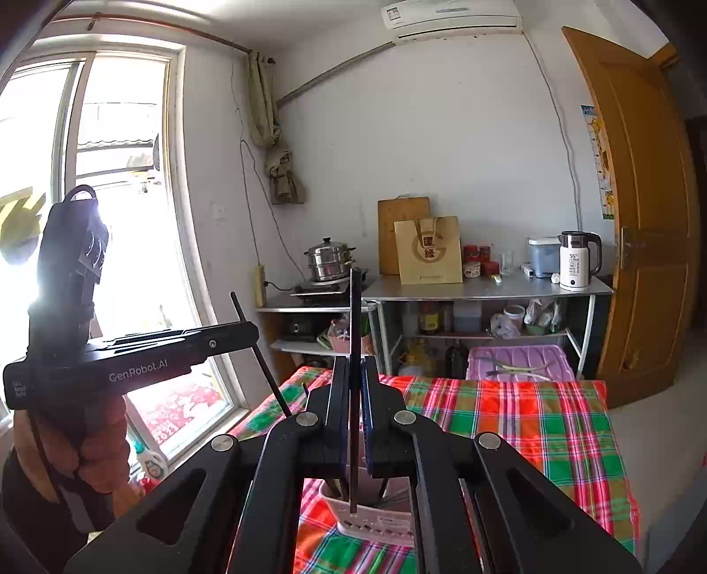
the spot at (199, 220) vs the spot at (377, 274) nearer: the spot at (199, 220)
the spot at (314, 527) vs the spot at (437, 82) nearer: the spot at (314, 527)
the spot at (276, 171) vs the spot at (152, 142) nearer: the spot at (276, 171)
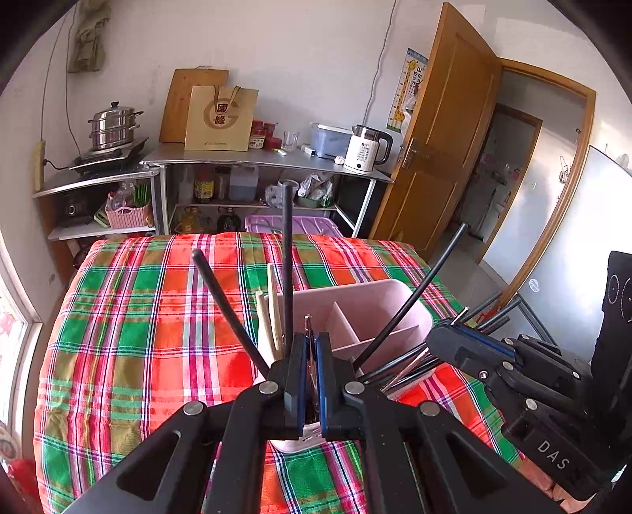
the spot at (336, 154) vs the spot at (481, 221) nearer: the spot at (336, 154)
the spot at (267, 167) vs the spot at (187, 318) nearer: the spot at (187, 318)
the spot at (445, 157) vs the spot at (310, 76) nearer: the spot at (310, 76)
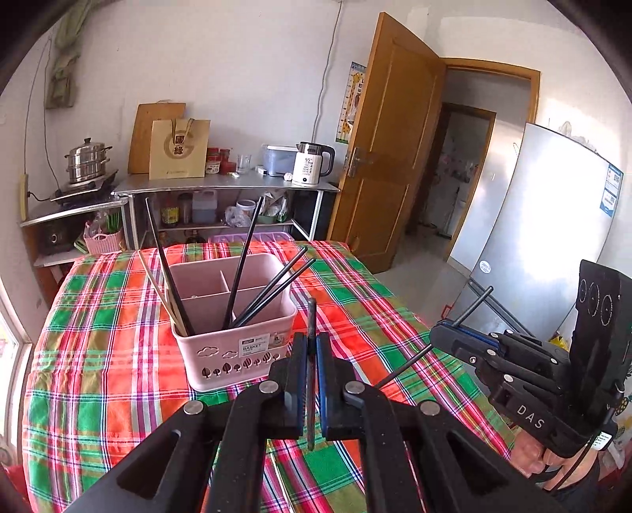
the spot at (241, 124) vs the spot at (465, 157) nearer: the spot at (241, 124)
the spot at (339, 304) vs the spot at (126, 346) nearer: the spot at (126, 346)
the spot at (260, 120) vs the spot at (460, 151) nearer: the spot at (260, 120)
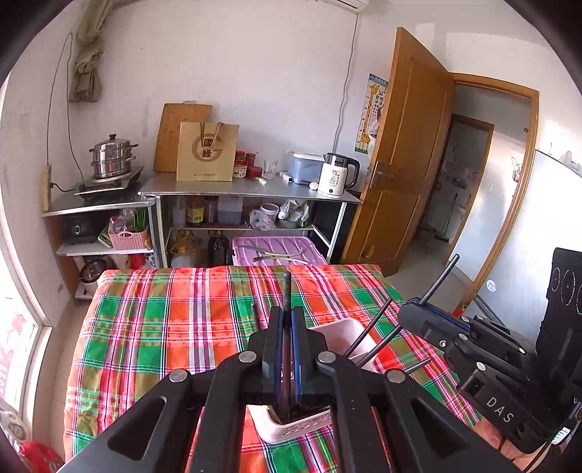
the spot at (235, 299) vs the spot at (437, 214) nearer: the spot at (235, 299)
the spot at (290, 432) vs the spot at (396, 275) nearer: the spot at (290, 432)
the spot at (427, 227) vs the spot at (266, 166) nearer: the spot at (266, 166)
